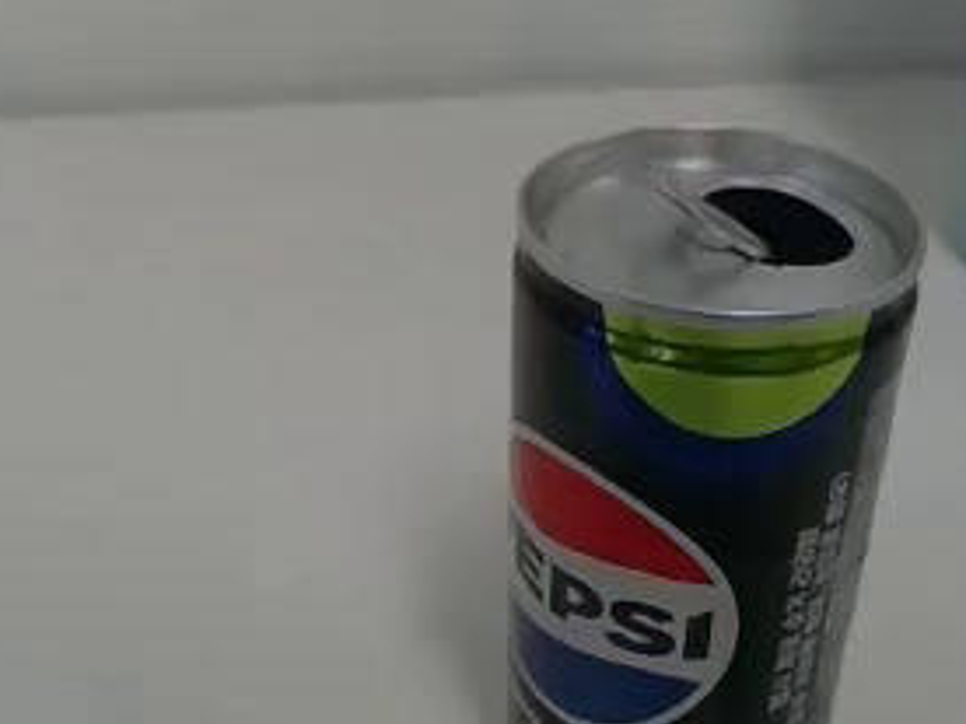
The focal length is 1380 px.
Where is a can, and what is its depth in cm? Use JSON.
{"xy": [701, 382], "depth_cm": 16.0}
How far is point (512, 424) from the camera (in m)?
0.187
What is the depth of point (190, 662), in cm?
24.8
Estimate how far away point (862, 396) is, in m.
0.171
